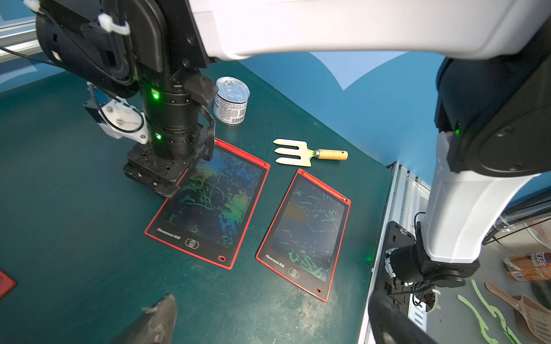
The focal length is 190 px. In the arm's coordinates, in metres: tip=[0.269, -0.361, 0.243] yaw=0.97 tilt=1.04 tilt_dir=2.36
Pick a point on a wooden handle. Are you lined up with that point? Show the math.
Wooden handle: at (328, 154)
Where the gripper would land, going straight down: (225, 307)
Error right in the image ≈ 0.209 m
Error up in the image ≈ 0.305 m
Image right, in the arm's axes = (cos(yaw), sin(yaw)) = (cos(0.97), sin(0.97)) = (0.565, 0.825)
Image up, in the arm's axes = (-sin(yaw), cos(yaw)) = (-0.825, 0.565)
Move = error right × image right + error up × image up = 0.209 × (0.565, 0.825) + 0.305 × (-0.825, 0.565) = (-0.134, 0.345) m
Target = tip + move = (0.269, -0.361) + (-0.134, 0.345) = (0.135, -0.016) m
Distance to move = √((-0.134)² + 0.345²) = 0.370 m
Lined up (within 0.02 m)? 0.370 ≥ 0.02, so no
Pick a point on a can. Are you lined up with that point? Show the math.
Can: at (232, 96)
Where the gripper would land, going straight down: (225, 307)
Error right in the image ≈ -0.036 m, ignoring height (the point only appears right of the landing spot because of the viewpoint)
Error up in the image ≈ 0.351 m
Image right, in the arm's axes = (cos(yaw), sin(yaw)) = (cos(0.97), sin(0.97)) = (0.565, 0.825)
Image up, in the arm's axes = (-sin(yaw), cos(yaw)) = (-0.825, 0.565)
Move = error right × image right + error up × image up = -0.036 × (0.565, 0.825) + 0.351 × (-0.825, 0.565) = (-0.310, 0.169) m
Target = tip + move = (0.269, -0.361) + (-0.310, 0.169) = (-0.041, -0.192) m
Distance to move = √((-0.310)² + 0.169²) = 0.353 m
Lined up (within 0.02 m)? 0.353 ≥ 0.02, so no
